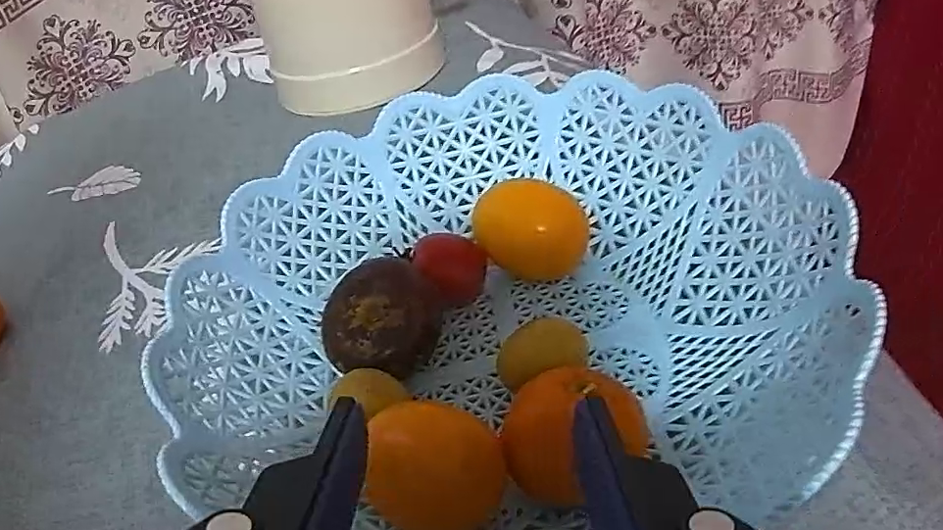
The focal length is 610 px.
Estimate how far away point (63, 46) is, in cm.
51.2
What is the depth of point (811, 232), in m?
0.163
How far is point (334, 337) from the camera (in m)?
0.198
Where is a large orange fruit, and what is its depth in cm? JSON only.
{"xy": [434, 461], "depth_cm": 13.9}
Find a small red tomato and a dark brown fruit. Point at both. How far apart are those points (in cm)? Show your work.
Small red tomato: at (451, 263), depth ≈ 21.4 cm
Dark brown fruit: at (385, 312), depth ≈ 19.4 cm
Gap in the image plane ≈ 2.6 cm
Depth gap = 21.4 - 19.4 = 2.0 cm
Total distance = sqrt(gap in the image plane^2 + depth gap^2) = sqrt(2.6^2 + 2.0^2) = 3.3 cm
